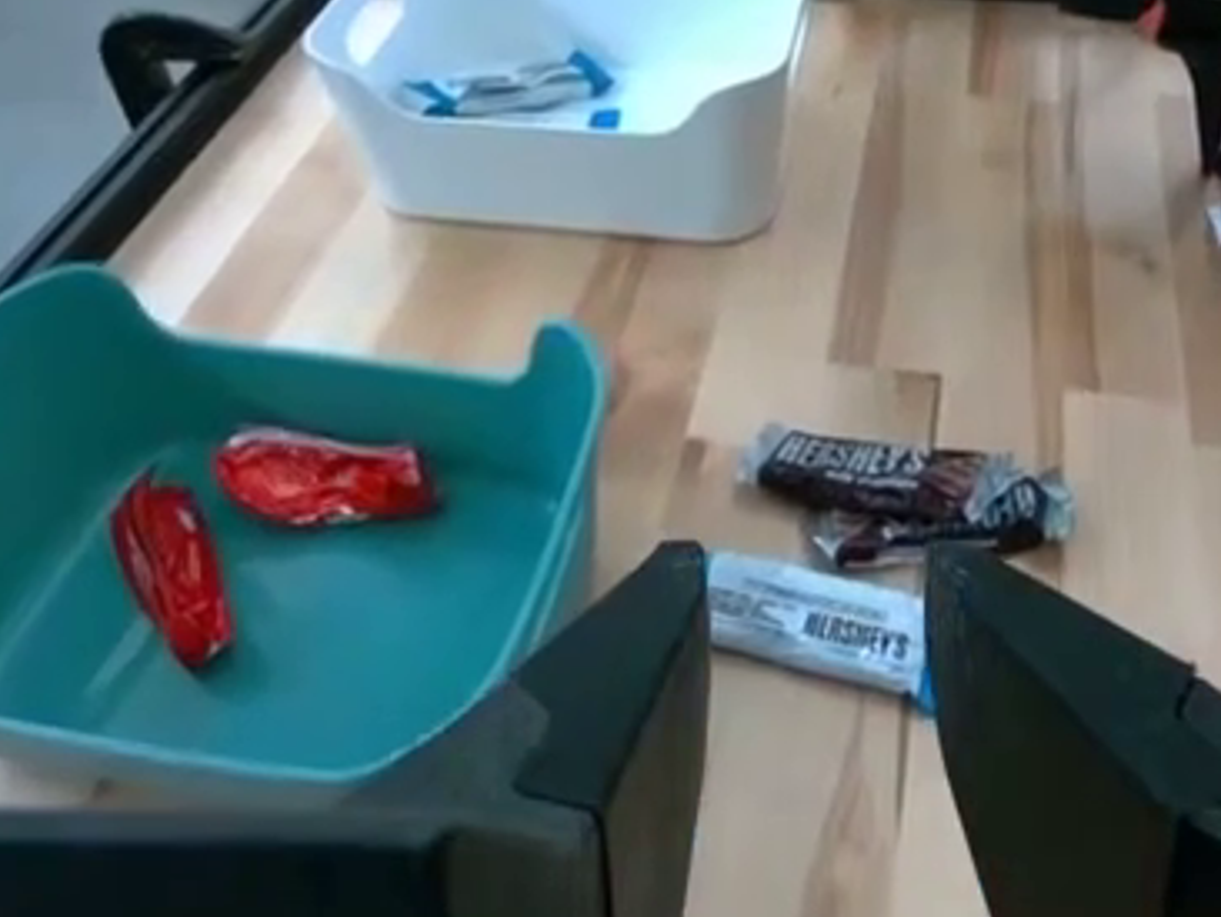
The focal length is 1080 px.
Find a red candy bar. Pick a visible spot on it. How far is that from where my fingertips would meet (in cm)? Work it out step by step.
Where the fingertips would meet: pixel (820, 585), depth ~ 11.0 cm
Red candy bar: pixel (305, 481), depth ~ 35.3 cm
Ahead = object depth - fingertip depth = 35.3 - 11.0 = 24.3 cm
Right of the fingertips ~ -14.6 cm
Down from the fingertips ~ 0.9 cm
Distance = sqrt(ahead**2 + right**2 + down**2) = sqrt(24.3**2 + (-14.6)**2 + 0.9**2) = 28.4 cm
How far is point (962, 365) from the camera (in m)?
0.402
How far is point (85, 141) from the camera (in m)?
2.057
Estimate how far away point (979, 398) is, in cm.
39.0
